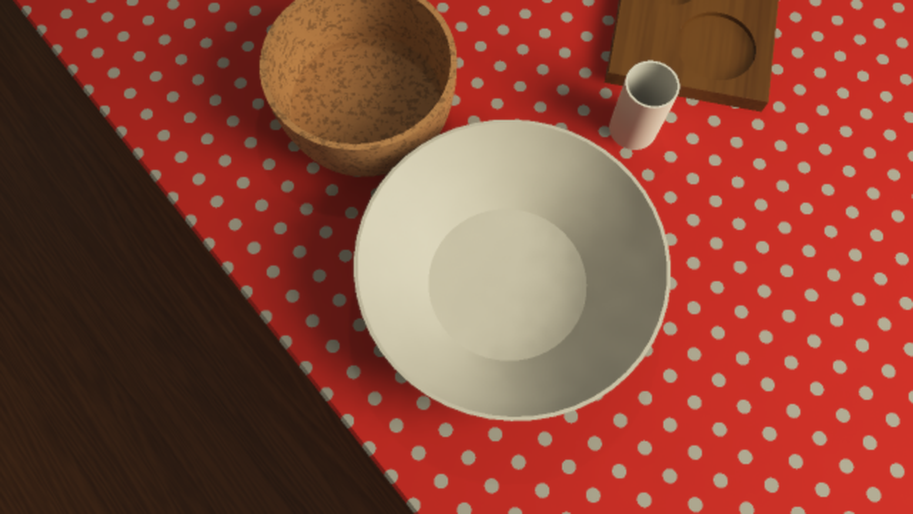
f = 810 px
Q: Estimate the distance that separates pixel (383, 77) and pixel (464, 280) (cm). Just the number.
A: 15
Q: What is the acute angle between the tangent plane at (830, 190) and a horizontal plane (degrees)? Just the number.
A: 0
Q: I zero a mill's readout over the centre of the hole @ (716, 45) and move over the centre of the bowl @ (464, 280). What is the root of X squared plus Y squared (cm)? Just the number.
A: 21
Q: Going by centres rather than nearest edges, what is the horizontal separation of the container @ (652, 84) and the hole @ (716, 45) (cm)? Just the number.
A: 8
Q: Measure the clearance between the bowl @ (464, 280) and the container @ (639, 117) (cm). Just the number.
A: 3
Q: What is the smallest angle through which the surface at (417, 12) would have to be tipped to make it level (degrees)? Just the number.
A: 87
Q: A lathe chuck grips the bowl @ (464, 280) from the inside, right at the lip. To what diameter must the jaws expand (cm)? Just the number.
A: 17
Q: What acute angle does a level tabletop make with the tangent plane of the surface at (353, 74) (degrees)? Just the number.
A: 0
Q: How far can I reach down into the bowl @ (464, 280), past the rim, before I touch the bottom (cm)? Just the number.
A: 4
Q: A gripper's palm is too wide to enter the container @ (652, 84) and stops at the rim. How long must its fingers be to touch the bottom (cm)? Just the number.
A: 5
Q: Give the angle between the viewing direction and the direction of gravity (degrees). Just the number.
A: 19
